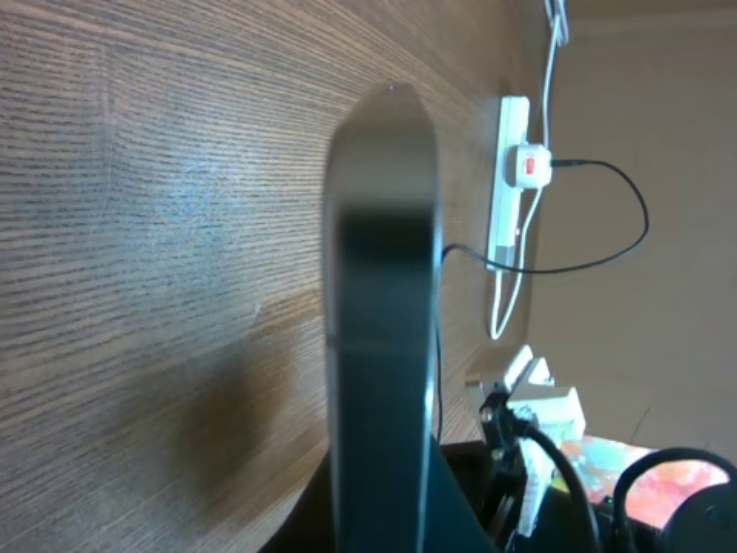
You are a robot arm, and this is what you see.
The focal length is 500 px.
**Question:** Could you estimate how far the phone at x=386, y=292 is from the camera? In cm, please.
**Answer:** The depth is 5.0 cm.

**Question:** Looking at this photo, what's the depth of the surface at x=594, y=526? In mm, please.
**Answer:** It's roughly 228 mm from the lens.

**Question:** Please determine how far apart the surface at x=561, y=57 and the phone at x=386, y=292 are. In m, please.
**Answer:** It's about 0.960 m.

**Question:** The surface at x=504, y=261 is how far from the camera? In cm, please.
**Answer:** The camera is 59.2 cm from the surface at x=504, y=261.

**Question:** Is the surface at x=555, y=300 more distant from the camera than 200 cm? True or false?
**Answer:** false

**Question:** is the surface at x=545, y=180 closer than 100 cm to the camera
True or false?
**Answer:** true

